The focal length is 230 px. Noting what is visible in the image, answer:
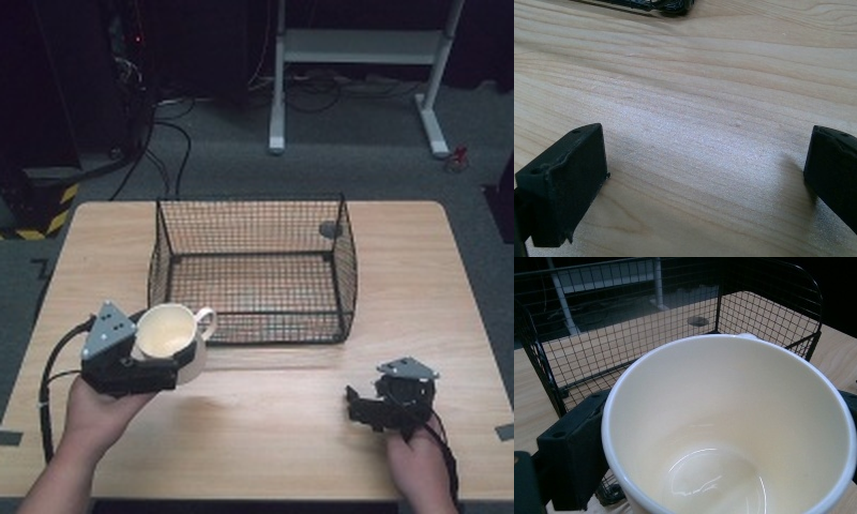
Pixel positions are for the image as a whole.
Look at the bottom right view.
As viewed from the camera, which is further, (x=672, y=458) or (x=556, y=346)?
(x=556, y=346)

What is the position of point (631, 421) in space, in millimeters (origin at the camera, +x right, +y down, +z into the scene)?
(-20, 14, 90)

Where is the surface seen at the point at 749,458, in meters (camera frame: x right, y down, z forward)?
(0.034, 0.039, 0.123)

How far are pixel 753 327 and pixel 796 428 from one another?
427 millimetres

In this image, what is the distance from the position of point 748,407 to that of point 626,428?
2.33 inches

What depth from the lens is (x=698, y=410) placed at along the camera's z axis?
119mm

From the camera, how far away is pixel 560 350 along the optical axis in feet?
1.431

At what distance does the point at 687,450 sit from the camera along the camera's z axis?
0.416ft

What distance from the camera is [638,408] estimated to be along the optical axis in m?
0.093

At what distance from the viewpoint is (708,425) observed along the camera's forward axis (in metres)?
0.126

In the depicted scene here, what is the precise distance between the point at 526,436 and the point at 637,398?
0.912 ft

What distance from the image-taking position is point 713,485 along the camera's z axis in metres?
0.112

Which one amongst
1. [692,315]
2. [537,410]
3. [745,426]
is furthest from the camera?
[692,315]

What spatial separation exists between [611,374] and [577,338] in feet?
0.470

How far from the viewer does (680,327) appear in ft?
1.666

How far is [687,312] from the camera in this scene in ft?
1.866
